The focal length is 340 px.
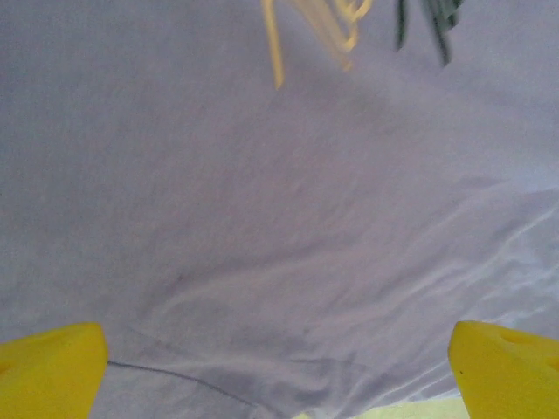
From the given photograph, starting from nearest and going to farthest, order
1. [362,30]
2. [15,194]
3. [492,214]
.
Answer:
1. [15,194]
2. [362,30]
3. [492,214]

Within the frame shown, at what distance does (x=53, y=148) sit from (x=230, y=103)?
6.2 cm

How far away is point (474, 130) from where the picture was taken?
178 millimetres

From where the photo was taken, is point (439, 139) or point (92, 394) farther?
point (439, 139)

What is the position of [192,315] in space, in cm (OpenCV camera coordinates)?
(-3.6, 4.6, 14.8)

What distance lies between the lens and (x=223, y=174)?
0.444 ft

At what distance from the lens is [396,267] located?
0.186 meters

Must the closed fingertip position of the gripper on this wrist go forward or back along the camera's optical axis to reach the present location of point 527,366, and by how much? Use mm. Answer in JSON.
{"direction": "back", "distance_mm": 26}

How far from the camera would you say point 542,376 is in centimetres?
6.3

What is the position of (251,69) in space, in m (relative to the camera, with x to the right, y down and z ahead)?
(-0.009, -0.053, 0.128)

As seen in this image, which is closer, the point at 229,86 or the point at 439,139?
the point at 229,86

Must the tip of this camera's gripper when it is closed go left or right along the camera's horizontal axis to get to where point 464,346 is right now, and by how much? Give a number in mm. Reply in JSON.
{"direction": "right", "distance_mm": 48}

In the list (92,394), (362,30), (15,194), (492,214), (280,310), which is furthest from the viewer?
(492,214)

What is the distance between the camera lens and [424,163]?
172mm

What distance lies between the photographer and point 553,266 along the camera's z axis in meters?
0.246

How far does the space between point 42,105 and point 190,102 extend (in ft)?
0.152

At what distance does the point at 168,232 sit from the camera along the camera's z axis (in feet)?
0.440

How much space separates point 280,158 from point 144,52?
6.3cm

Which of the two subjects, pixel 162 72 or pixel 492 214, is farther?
pixel 492 214

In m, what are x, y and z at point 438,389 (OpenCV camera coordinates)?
(0.114, 0.125, 0.237)

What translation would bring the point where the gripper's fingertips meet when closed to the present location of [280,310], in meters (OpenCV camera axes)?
(0.002, 0.013, 0.073)

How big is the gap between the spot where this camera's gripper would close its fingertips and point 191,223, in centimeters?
6.3

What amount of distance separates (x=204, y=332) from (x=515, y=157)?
19.6cm

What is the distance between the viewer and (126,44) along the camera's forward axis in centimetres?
11.1

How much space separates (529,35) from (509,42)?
0.014m

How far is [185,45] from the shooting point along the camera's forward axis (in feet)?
0.384

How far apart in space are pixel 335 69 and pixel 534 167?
0.497 feet
